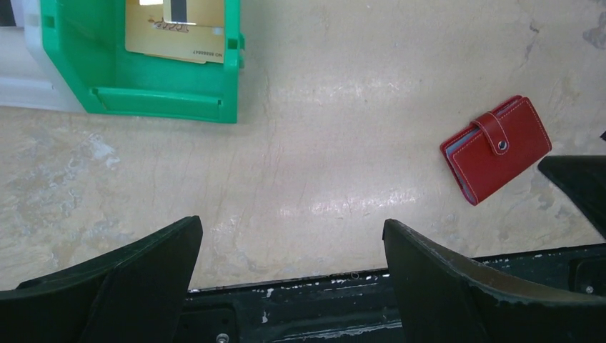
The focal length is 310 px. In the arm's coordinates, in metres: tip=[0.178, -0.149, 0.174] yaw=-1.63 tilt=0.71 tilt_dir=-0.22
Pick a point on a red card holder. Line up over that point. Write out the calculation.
Red card holder: at (497, 146)
Spot straight below the gripper: (276, 175)
Error right in the image ~ 0.227 m
Error up in the image ~ 0.031 m
Image right, in the arm's axes = (cos(yaw), sin(yaw)) = (cos(-1.63), sin(-1.63)) = (-0.059, -0.998)
Image up, in the arm's axes = (-sin(yaw), cos(yaw)) = (0.998, -0.059)
Move = error right * image right + error up * image up = 0.227 * (-0.059, -0.998) + 0.031 * (0.998, -0.059) = (0.018, -0.228) m
Target = tip + move = (0.178, -0.149) + (0.018, -0.228) = (0.196, -0.377) m
Length of the move = sqrt(0.018**2 + (-0.228)**2) = 0.229 m
Lined up before moving (within 0.02 m)? 0.229 >= 0.02, so no
